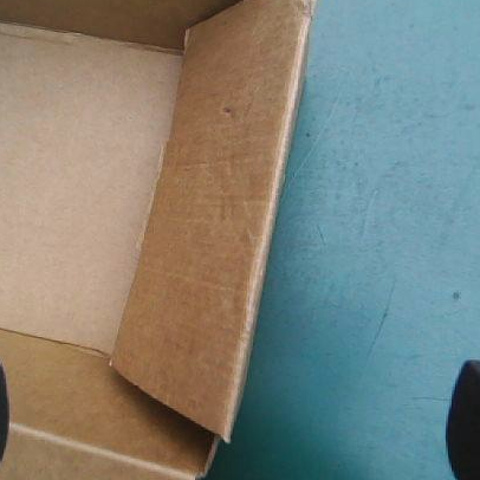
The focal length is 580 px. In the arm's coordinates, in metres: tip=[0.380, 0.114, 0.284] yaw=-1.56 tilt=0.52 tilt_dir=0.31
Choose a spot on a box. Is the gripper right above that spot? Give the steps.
Box: pixel (71, 221)
Going straight down, the gripper lands at: (282, 352)
Gap right in the picture ≈ -0.122 m
Gap up in the picture ≈ 0.071 m
Picture right, in the arm's axes = (cos(yaw), sin(yaw)) = (cos(-1.56), sin(-1.56)) = (0.011, -1.000)
Picture up, in the arm's axes = (-sin(yaw), cos(yaw)) = (1.000, 0.011)
Move = gap right × picture right + gap up × picture up = -0.122 × (0.011, -1.000) + 0.071 × (1.000, 0.011) = (0.070, 0.123) m
Target = tip + move = (0.380, 0.114) + (0.070, 0.123) = (0.450, 0.237) m
Length of the move = √(0.070² + 0.123²) = 0.142 m
Lined up (within 0.02 m)? 0.142 ≥ 0.02, so no
